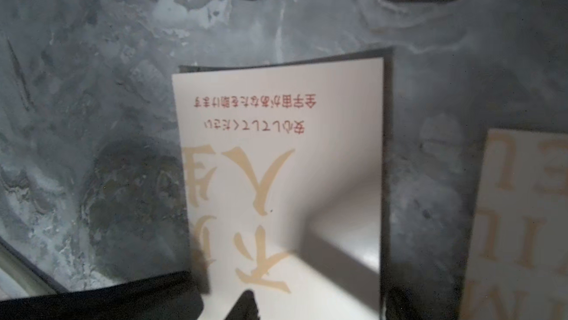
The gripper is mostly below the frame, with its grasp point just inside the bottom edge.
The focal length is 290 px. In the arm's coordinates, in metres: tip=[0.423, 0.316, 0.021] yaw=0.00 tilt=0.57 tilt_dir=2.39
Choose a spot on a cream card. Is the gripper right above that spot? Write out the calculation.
Cream card: pixel (282, 129)
Spot straight below the gripper: (338, 289)
Gap right in the image ≈ -0.023 m
Gap up in the image ≈ 0.054 m
Image right, in the arm's axes = (cos(yaw), sin(yaw)) = (cos(0.00), sin(0.00)) = (1.000, 0.000)
Image up, in the arm's axes = (-sin(yaw), cos(yaw)) = (0.000, 1.000)
Move = gap right * image right + gap up * image up = -0.023 * (1.000, 0.000) + 0.054 * (0.000, 1.000) = (-0.023, 0.054) m
Goal = tip + move = (0.423, 0.316) + (-0.023, 0.054) = (0.400, 0.370) m
Distance to move = sqrt((-0.023)^2 + 0.054^2) = 0.059 m
Lined up (within 0.02 m)? 0.059 >= 0.02, so no
